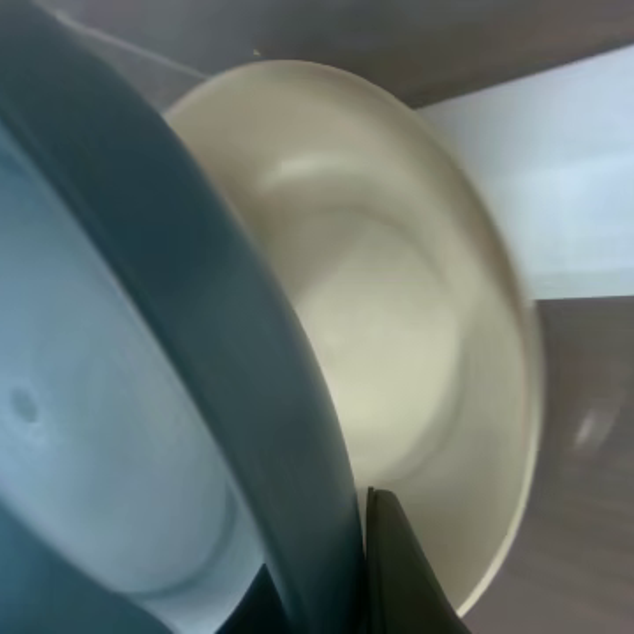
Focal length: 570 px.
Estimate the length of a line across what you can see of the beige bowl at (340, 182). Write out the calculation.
Real span ≈ 18.0 cm
Edge pixels: (274, 61), (516, 531)
Span in pixels = √((516 - 274)² + (531 - 61)²) = 529 px
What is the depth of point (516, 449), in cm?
18.9
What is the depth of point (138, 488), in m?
0.129
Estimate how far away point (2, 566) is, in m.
0.153
